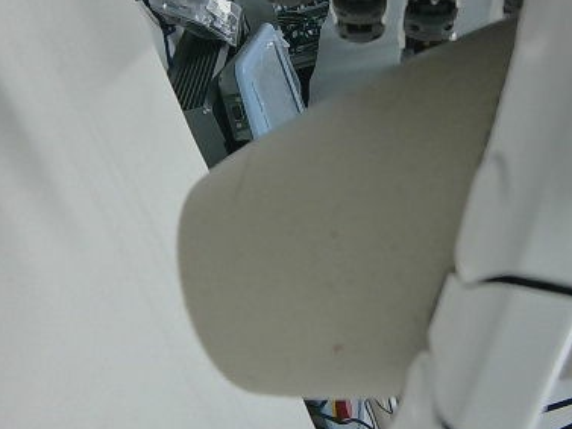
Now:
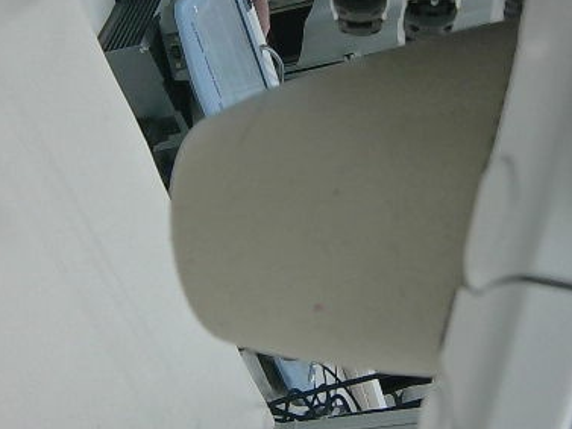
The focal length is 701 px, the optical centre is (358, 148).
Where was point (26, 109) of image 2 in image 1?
[128, 173]
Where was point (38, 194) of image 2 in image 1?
[143, 259]
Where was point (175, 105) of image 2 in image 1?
hidden
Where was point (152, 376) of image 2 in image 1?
out of view
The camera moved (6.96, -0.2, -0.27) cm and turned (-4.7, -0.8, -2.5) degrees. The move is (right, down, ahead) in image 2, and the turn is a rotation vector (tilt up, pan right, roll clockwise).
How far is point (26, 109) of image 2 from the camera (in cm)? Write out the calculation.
Match in image 1: (128, 173)
Lens distortion: small
Without the rotation = (128, 173) rotated by (4.7, 0.8, 2.5) degrees = (139, 106)
Disparity in x = 139 − 26 = 113 px
Pixels from centre = 139 − 358 = -219 px
Depth = (focal length × move right − pixels from centre × move ahead) / disparity = (701 × 6.96 − (-219) × (-0.27)) / 113 = (4878.96 − 59.13) / 113 = 4819.83 / 113 = 42.7 cm
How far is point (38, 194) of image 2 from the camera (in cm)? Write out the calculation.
Match in image 1: (143, 259)
Lens distortion: small
Without the rotation = (143, 259) rotated by (4.7, 0.8, 2.5) degrees = (152, 191)
Disparity in x = 152 − 38 = 114 px
Pixels from centre = 152 − 358 = -206 px
Depth = (focal length × move right − pixels from centre × move ahead) / disparity = (701 × 6.96 − (-206) × (-0.27)) / 114 = (4878.96 − 55.62) / 114 = 4823.34 / 114 = 42.3 cm
